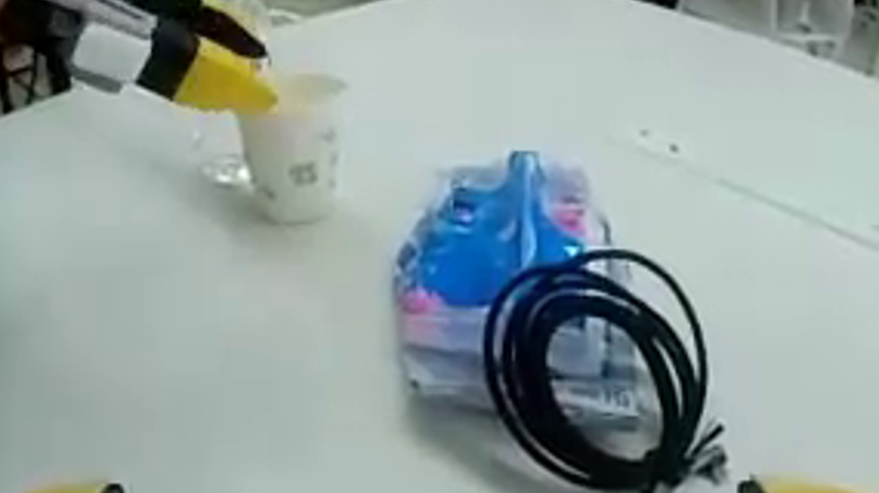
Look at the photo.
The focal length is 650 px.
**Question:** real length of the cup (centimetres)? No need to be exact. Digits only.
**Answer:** 10

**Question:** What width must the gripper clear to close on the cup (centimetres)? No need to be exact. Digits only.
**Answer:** 6

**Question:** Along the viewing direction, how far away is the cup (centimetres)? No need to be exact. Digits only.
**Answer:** 38

